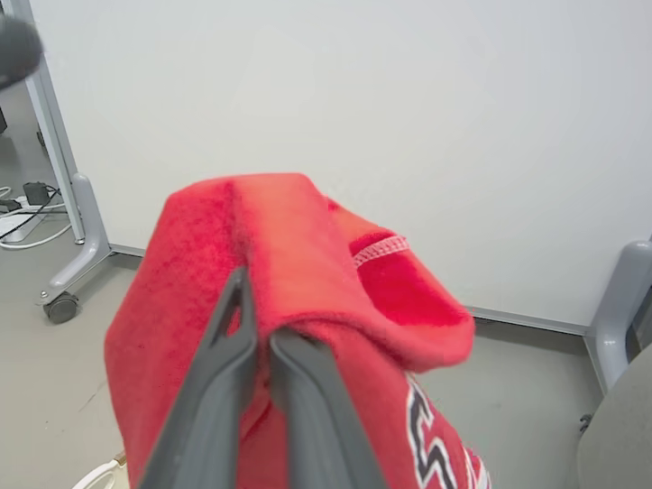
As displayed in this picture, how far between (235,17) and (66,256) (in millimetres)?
741

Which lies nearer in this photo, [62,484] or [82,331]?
[62,484]

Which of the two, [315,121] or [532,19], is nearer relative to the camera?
[532,19]

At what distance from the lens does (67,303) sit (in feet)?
2.669

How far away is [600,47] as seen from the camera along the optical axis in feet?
1.793

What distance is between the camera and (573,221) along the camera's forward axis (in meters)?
0.663

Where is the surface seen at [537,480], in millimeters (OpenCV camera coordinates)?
(280, 314, 604)

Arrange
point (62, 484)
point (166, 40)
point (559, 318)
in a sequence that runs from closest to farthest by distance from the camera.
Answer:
point (62, 484)
point (166, 40)
point (559, 318)

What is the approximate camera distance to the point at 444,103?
2.026ft

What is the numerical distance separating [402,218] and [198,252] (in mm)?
642

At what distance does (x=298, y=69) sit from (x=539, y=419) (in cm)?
63.0

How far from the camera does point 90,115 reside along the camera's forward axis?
0.764 metres

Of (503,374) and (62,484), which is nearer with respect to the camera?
(62,484)

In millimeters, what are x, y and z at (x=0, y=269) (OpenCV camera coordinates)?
(-788, 59, 961)

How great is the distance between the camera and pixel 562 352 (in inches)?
31.83

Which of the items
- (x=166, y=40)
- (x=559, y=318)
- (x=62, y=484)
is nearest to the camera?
(x=62, y=484)

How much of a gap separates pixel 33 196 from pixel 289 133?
94.5 centimetres

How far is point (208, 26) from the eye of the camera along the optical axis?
63.4 cm

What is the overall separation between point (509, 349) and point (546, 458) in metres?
0.211

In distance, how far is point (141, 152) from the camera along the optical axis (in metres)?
0.778

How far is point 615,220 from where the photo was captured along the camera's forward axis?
2.123 ft

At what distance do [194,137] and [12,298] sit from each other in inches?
22.45

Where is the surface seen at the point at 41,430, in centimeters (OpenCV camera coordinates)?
(-43.9, 28.9, 61.3)
